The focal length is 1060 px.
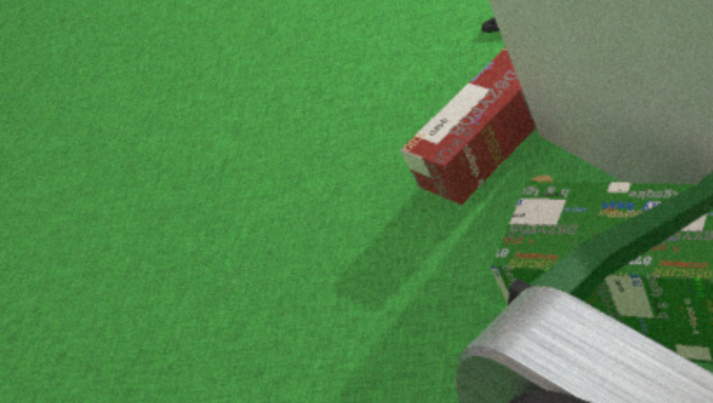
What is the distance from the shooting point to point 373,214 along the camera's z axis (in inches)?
28.97

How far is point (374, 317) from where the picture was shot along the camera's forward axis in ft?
2.18

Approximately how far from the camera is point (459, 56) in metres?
0.83

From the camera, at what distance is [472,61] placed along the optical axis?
818 mm

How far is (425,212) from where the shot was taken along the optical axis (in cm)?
71.5

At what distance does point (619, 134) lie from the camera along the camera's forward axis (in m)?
0.62

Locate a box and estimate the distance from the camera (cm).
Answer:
(670, 285), 50.5 cm
